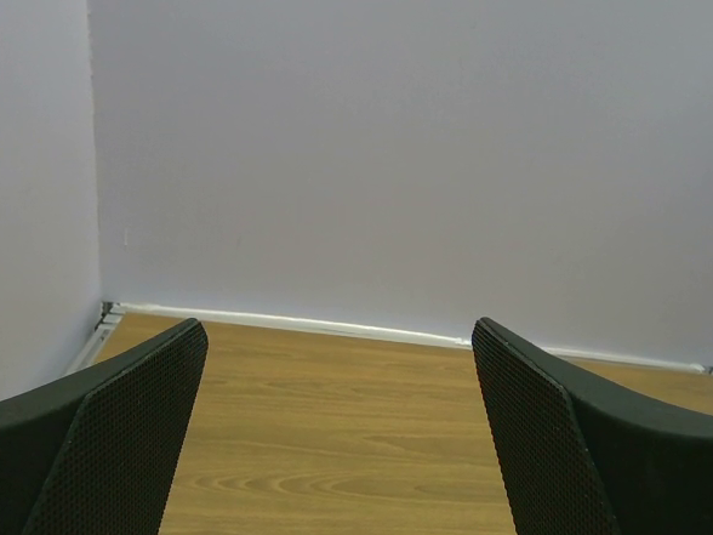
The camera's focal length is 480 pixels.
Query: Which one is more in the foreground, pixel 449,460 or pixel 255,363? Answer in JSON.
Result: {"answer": "pixel 449,460"}
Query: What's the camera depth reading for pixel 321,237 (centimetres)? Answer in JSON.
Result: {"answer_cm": 76.8}
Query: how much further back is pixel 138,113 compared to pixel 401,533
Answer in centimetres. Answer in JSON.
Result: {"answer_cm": 18.7}
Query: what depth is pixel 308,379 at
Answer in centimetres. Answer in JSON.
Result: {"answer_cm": 67.5}
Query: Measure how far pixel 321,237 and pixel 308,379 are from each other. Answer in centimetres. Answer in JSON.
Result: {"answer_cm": 22.8}
